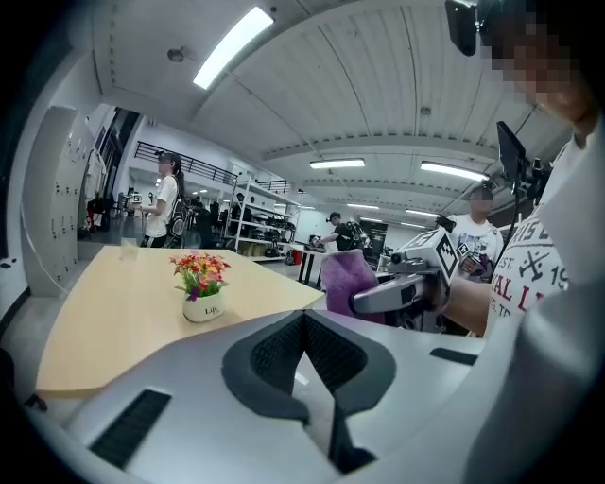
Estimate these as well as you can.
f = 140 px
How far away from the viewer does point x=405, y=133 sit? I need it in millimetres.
Around 1695 millimetres.
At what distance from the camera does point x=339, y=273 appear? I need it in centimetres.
Estimated at 17.2 centimetres.
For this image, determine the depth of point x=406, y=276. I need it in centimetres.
16.8 centimetres or so.
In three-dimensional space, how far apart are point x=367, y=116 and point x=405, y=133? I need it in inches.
roughly 27.7 inches
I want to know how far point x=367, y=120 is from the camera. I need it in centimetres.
Close to 171.0 centimetres.
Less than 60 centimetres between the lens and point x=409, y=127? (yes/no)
No.
